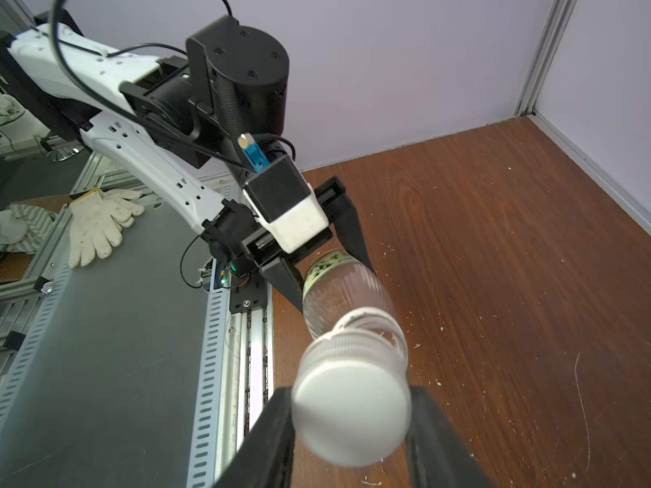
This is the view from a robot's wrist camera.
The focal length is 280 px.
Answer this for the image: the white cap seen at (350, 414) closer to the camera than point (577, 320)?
yep
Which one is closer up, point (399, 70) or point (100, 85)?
point (100, 85)
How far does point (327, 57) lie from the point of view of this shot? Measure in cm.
56.9 cm, roughly.
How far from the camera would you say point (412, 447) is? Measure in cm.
8.7 cm, roughly.
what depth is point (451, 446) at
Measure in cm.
Close to 6.5 cm.
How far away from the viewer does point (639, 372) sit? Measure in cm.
36.9 cm, roughly.
